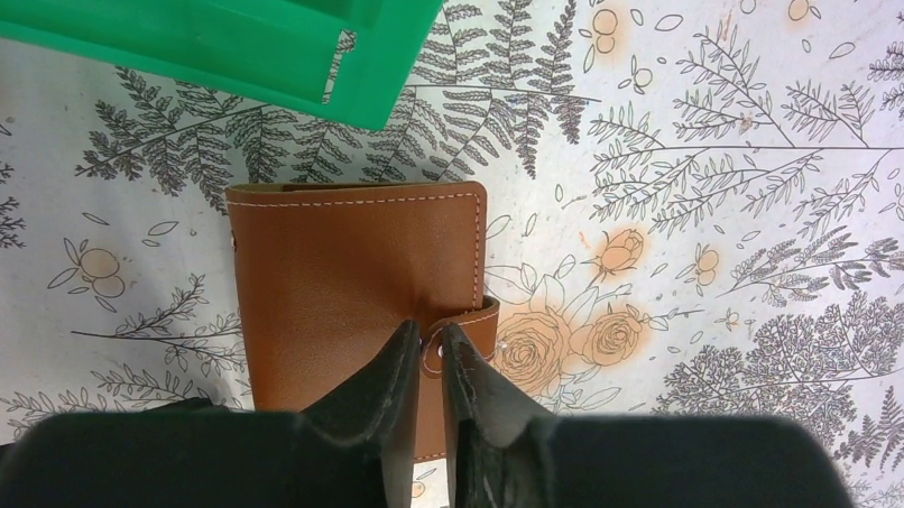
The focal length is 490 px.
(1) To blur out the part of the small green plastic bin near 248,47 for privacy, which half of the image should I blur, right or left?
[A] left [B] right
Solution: [A]
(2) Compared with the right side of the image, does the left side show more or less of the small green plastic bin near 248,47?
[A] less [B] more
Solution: [B]
